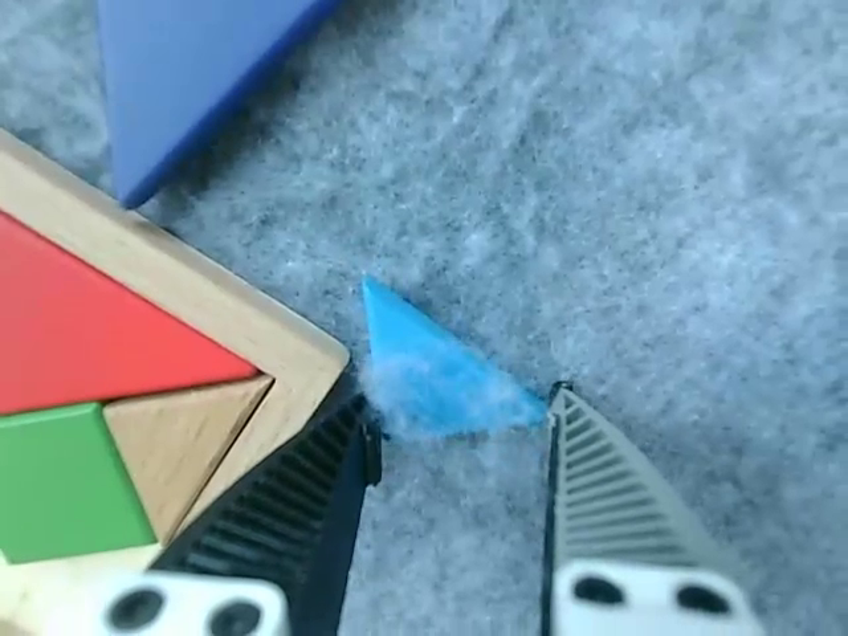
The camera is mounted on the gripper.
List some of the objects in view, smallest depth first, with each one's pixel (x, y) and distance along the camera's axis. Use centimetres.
dark blue triangle block: [174, 70]; 9.7 cm
red triangle block: [70, 333]; 11.4 cm
wooden puzzle tray: [141, 378]; 11.6 cm
dark blue triangle block: [425, 380]; 11.9 cm
natural wood triangle block: [170, 444]; 12.2 cm
green block: [66, 489]; 12.5 cm

